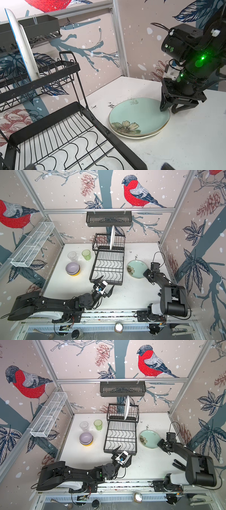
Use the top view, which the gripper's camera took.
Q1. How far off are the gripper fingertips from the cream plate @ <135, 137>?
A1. around 303 millimetres

